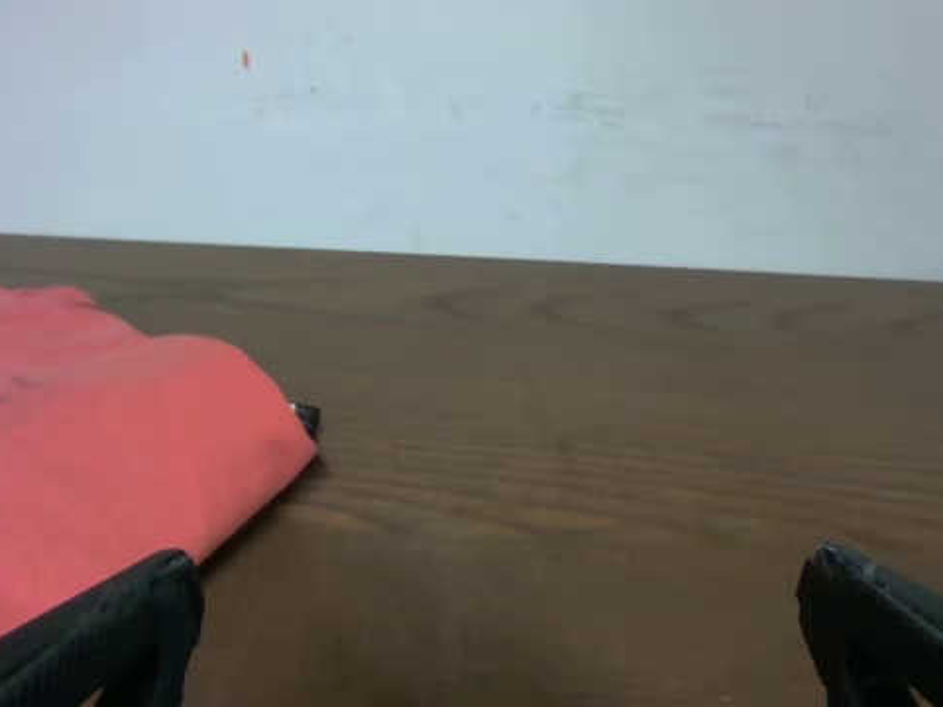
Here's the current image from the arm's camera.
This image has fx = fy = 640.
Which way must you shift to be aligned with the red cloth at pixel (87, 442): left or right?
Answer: left
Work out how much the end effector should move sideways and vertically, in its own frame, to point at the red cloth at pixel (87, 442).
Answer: left 17.9 cm; down 8.2 cm
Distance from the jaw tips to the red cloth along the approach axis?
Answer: 15.7 cm
